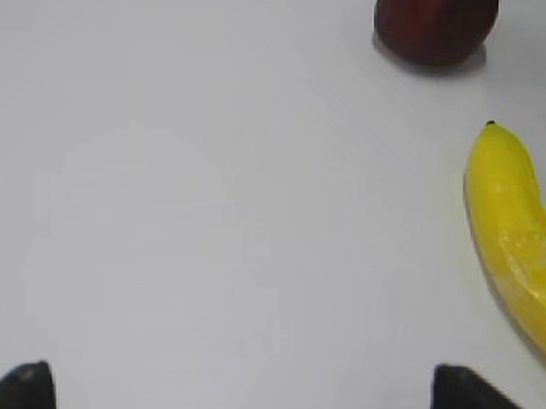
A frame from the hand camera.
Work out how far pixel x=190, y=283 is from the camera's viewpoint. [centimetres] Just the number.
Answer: 40.8
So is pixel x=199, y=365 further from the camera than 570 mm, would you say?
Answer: No
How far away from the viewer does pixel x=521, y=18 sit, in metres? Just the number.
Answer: 0.563
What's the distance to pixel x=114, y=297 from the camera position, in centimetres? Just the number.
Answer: 39.9
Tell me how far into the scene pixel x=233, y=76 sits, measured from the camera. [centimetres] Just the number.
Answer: 50.4
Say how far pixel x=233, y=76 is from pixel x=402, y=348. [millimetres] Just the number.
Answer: 222
